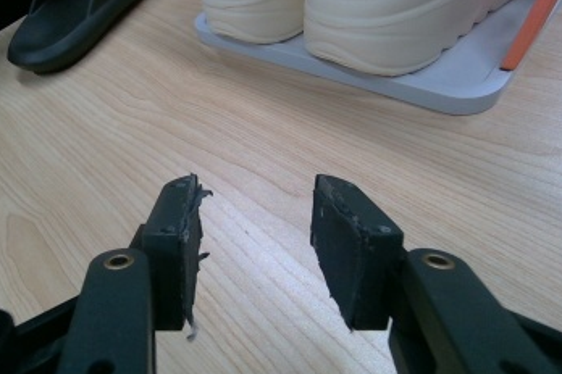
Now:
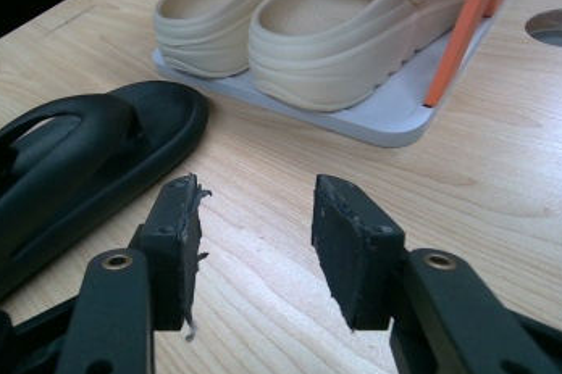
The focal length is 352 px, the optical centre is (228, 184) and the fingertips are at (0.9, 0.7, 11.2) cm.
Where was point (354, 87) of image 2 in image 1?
[422, 49]
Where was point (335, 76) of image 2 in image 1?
[402, 35]
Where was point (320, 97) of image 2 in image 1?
[384, 59]
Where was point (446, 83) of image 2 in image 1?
[529, 43]
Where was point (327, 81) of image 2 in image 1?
[393, 41]
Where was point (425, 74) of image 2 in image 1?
[501, 36]
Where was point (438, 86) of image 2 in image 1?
[520, 47]
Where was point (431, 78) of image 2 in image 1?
[512, 38]
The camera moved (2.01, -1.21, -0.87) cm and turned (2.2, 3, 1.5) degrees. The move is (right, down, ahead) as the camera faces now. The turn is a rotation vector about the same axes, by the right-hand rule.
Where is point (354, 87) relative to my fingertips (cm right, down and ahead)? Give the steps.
Match in image 1: (422, 49)
Lens distortion: small
Corrected for the turn = (422, 49) rotated by (-2.2, -3, -1.5) degrees = (393, 63)
Parallax in x = 393 − 354 = 39 px
Pixels from centre = 393 − 228 = 165 px
Depth = (focal length × move right − pixels from centre × move ahead) / parallax = (352 × 2.01 − 165 × (-0.87)) / 39 = (707.52 − (-143.55)) / 39 = 851.07 / 39 = 21.8 cm
Right of the camera = (x − centre x) × depth / focal length = (354 − 228) × 21.8 / 352 = 7.8 cm
Down from the camera = (y − centre y) × depth / focal length = (87 − 184) × 21.8 / 352 = -6.0 cm
Offset = (right, down, depth) − fingertips = (7.8, -6.0, 21.8) − (0.9, 0.7, 11.2) = (6.9, -6.7, 10.6) cm
Between the fingers? no
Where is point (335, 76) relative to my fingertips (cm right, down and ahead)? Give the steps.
Match in image 1: (402, 35)
Lens distortion: small
Corrected for the turn = (402, 35) rotated by (-2.2, -3, -1.5) degrees = (374, 50)
Parallax in x = 374 − 335 = 39 px
Pixels from centre = 374 − 228 = 146 px
Depth = (focal length × move right − pixels from centre × move ahead) / parallax = (352 × 2.01 − 146 × (-0.87)) / 39 = (707.52 − (-127.02)) / 39 = 834.54 / 39 = 21.4 cm
Right of the camera = (x − centre x) × depth / focal length = (335 − 228) × 21.4 / 352 = 6.5 cm
Down from the camera = (y − centre y) × depth / focal length = (76 − 184) × 21.4 / 352 = -6.6 cm
Offset = (right, down, depth) − fingertips = (6.5, -6.6, 21.4) − (0.9, 0.7, 11.2) = (5.6, -7.3, 10.2) cm
Between the fingers? no
